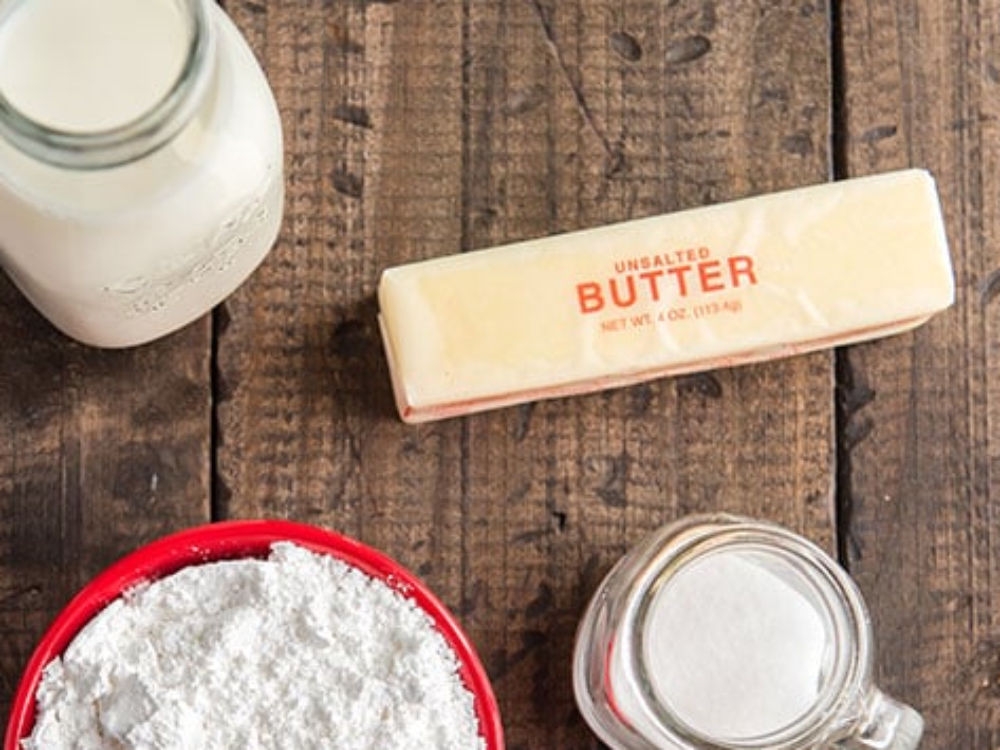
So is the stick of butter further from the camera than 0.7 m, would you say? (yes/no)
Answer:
no
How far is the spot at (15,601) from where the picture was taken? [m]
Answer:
roughly 0.544 m
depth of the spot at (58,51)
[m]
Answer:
roughly 0.456 m
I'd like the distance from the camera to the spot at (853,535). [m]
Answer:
roughly 0.545 m
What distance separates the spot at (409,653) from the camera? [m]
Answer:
roughly 0.491 m
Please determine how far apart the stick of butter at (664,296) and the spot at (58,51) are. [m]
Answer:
roughly 0.151 m
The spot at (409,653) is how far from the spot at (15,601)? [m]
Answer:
roughly 0.099 m
